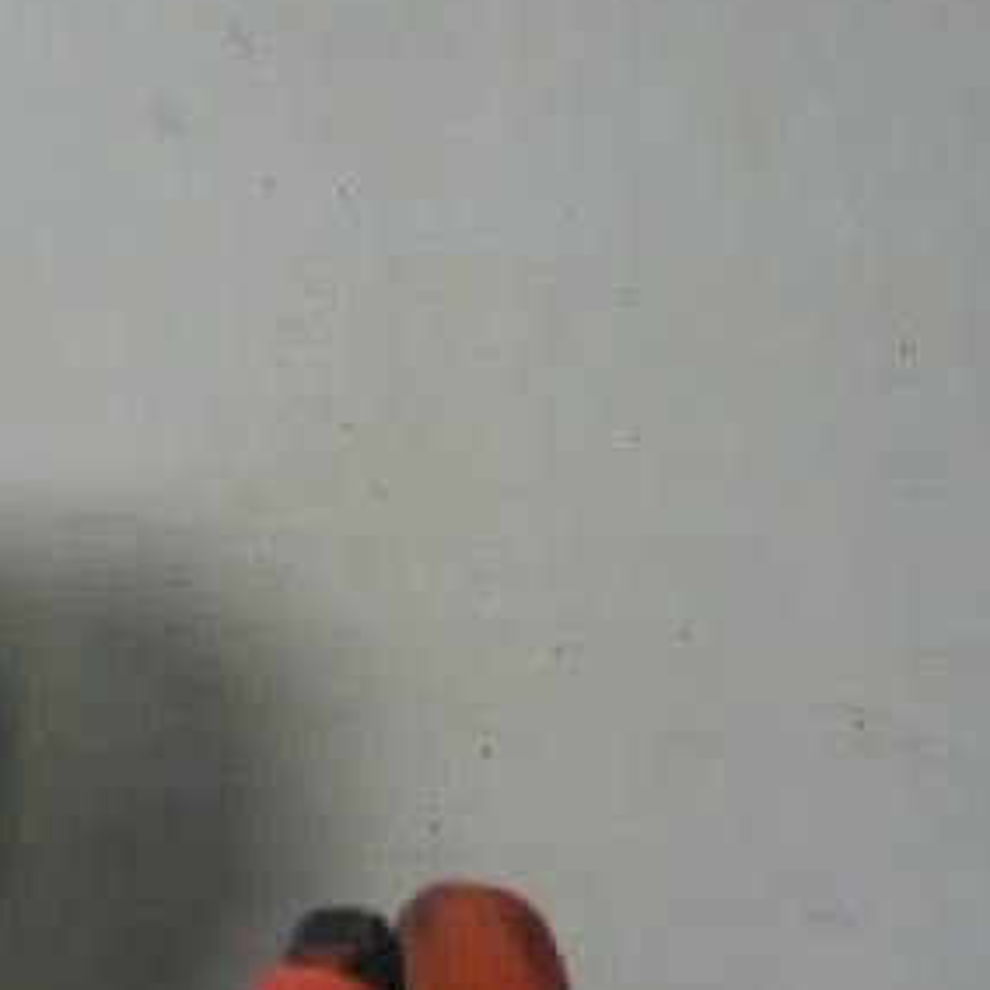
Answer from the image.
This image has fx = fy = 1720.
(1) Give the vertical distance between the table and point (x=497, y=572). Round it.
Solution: Its height is 0.00 m.
